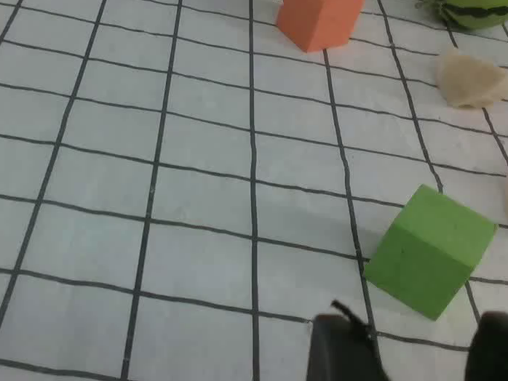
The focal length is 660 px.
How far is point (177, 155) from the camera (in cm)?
31.6
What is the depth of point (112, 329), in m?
0.241
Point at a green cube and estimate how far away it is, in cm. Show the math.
Pixel: (429, 250)
Endpoints: (399, 300), (460, 204)
Size in pixels = √((460 - 399)² + (300 - 204)²) = 114 px
Actual size ≈ 4.7 cm
Distance from the camera = focal length × actual size / size in pixels = 660 × 4.7 / 114 = 27.2 cm
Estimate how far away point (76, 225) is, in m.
0.273
